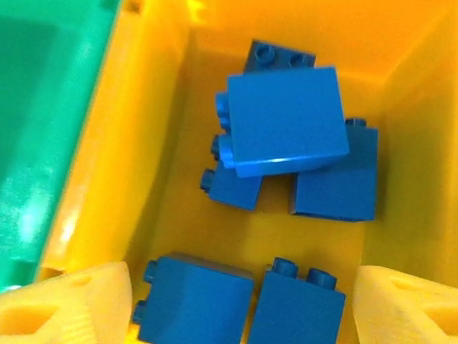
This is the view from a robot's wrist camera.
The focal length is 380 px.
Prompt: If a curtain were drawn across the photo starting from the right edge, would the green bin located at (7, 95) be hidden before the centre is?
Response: No

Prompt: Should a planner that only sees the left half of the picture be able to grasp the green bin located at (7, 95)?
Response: Yes

